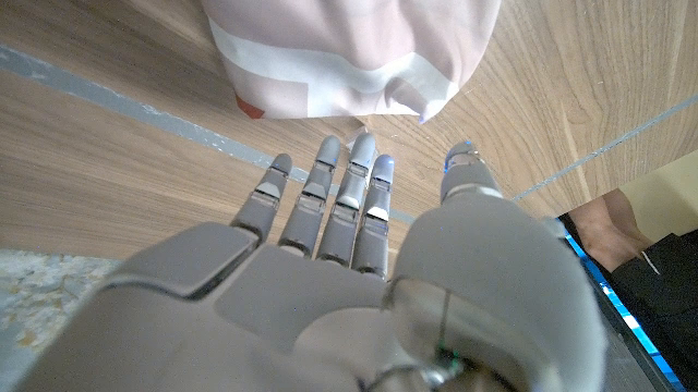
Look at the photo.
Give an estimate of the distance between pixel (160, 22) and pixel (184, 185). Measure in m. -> 0.16
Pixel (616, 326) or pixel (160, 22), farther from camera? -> pixel (616, 326)
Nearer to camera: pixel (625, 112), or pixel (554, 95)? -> pixel (554, 95)
